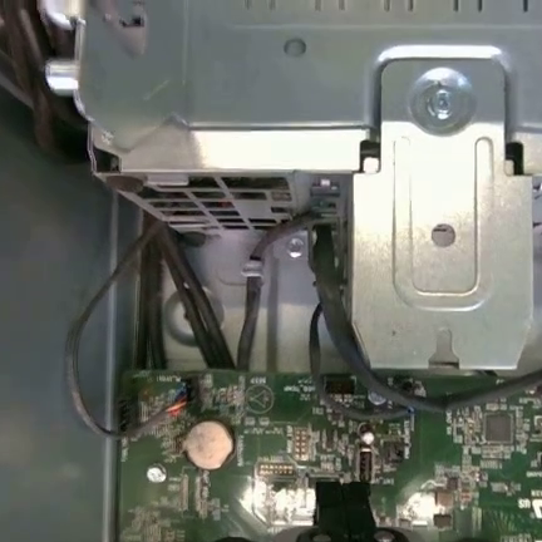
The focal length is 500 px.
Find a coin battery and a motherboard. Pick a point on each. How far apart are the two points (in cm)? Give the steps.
Coin battery: pixel (210, 439), depth ~ 20.8 cm
Motherboard: pixel (474, 453), depth ~ 21.1 cm
Offset in the image plane ~ 11.2 cm
Depth offset = 21.1 - 20.8 = 0.3 cm
Distance = sqrt(offset in the image plane**2 + depth offset**2) = sqrt(11.2**2 + 0.3**2) = 11.2 cm
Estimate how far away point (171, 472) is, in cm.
21.3
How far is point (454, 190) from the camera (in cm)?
13.3
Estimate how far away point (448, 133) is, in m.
0.13
